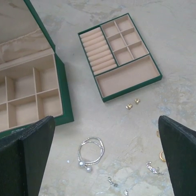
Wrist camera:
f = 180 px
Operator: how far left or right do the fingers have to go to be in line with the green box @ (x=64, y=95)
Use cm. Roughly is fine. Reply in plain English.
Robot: The left/right displacement of the green box @ (x=64, y=95) relative to the tool tip is 10 centimeters to the left.
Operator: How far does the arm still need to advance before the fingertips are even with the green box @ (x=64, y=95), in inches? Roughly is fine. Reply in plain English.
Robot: Ignoring sideways offset, the green box @ (x=64, y=95) is ahead of the fingertips along the approach axis by 8 inches.
